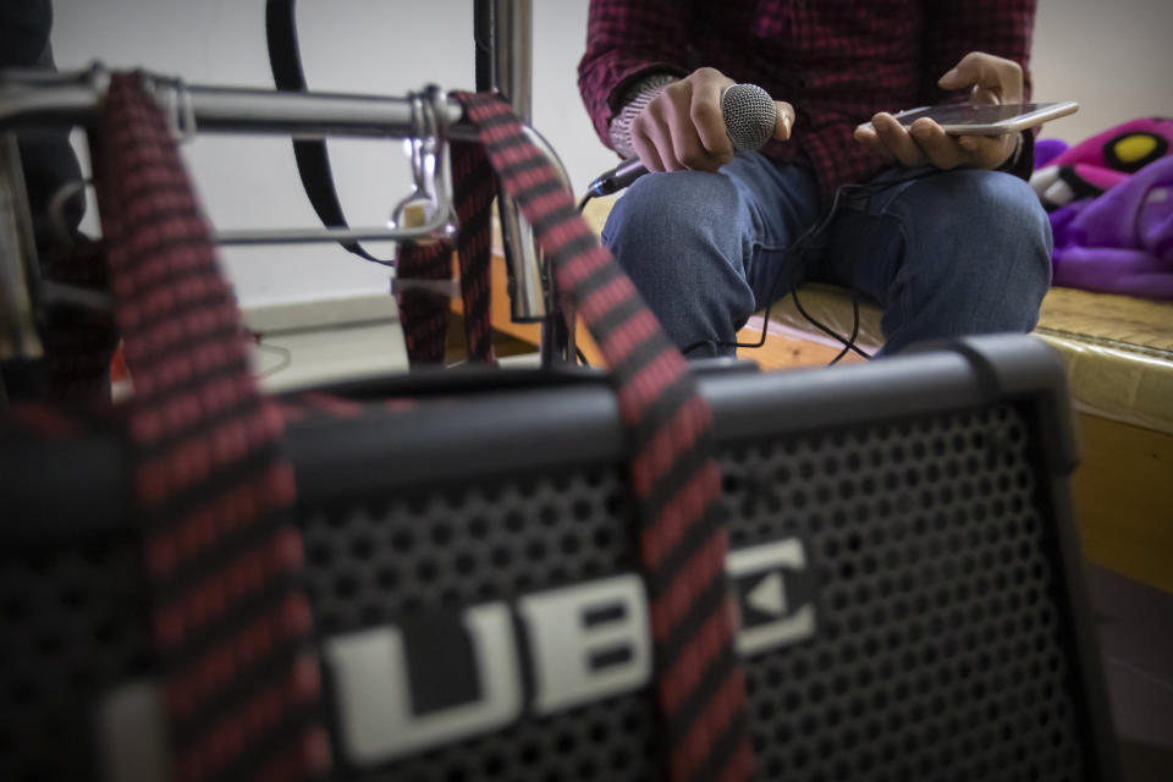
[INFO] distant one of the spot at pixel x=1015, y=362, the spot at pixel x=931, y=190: the spot at pixel x=931, y=190
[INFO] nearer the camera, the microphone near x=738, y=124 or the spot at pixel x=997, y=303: the microphone near x=738, y=124
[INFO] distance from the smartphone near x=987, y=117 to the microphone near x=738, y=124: 20.7 centimeters
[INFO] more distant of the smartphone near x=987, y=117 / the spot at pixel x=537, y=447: the smartphone near x=987, y=117
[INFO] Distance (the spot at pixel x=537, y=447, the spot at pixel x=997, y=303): 53.9 centimeters
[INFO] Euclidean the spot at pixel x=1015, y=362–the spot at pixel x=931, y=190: 42.9 centimeters
